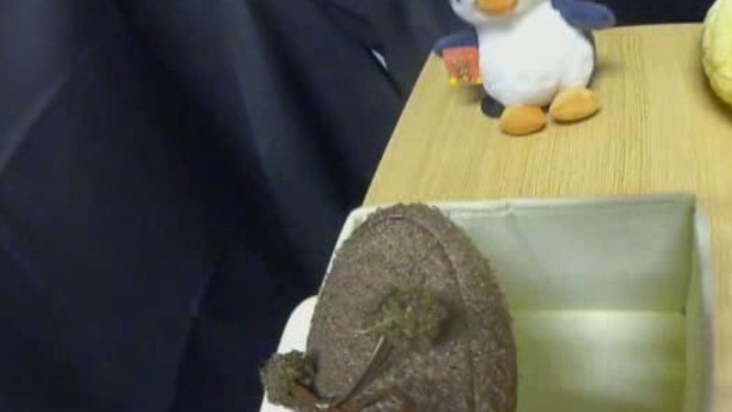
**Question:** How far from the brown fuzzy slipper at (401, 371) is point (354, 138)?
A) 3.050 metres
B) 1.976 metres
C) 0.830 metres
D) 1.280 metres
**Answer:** C

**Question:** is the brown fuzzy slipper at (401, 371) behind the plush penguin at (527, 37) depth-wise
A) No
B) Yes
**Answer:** A

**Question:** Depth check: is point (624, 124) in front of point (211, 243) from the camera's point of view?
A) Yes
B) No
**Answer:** A

